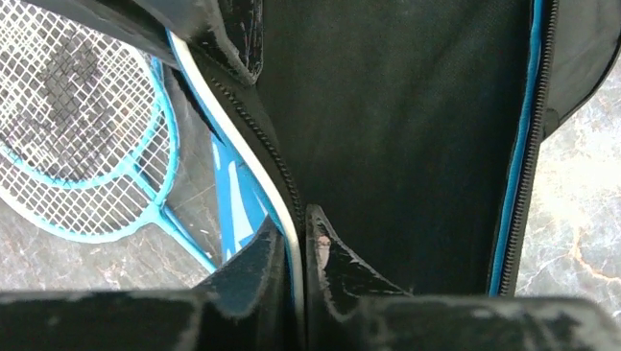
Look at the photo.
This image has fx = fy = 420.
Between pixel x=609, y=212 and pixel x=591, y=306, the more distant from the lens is pixel x=609, y=212.
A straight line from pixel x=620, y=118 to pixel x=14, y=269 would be 55.5cm long.
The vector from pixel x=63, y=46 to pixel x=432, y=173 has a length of 32.7cm.
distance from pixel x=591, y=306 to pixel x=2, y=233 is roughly 50.4cm
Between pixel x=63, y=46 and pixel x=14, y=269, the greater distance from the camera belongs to pixel x=14, y=269.
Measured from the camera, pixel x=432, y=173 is 26.7cm away.
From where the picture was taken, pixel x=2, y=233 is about 41.0cm away.
